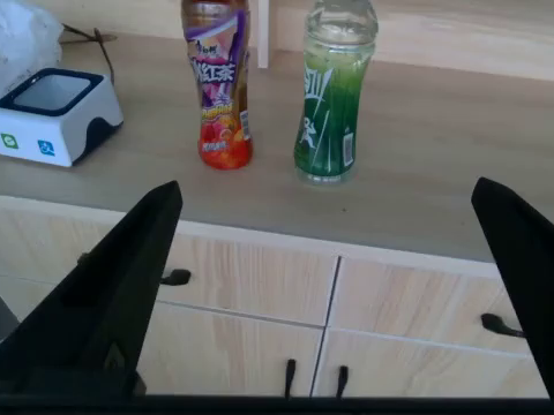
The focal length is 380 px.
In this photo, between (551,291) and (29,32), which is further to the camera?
(29,32)

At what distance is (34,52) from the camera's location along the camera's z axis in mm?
594

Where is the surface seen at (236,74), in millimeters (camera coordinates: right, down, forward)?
(-39, -129, 375)

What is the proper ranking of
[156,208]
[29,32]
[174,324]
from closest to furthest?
[156,208] → [174,324] → [29,32]

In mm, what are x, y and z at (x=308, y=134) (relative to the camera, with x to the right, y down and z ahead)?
(33, -75, 391)

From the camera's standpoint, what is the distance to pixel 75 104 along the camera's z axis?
43.6 cm

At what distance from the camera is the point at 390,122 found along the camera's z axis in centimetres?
55.8

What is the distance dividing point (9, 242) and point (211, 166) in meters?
0.25

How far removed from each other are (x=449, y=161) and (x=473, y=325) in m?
0.21

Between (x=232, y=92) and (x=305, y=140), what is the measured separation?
0.09 metres

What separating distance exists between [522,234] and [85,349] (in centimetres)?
10.1

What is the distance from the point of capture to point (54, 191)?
1.410ft

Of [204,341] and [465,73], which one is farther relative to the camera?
[465,73]

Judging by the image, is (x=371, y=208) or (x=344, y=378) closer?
(x=371, y=208)

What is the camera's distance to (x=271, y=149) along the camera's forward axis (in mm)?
498

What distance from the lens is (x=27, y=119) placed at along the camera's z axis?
42.0cm

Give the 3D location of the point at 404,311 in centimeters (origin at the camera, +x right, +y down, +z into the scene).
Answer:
(14.5, 12.0, 42.3)

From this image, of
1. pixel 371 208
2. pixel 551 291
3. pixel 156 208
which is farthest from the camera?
pixel 371 208

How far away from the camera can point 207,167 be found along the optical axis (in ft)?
1.53

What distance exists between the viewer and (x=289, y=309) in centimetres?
45.4

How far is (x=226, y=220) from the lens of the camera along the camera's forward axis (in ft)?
1.32

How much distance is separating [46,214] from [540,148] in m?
0.64

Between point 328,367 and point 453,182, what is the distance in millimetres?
313
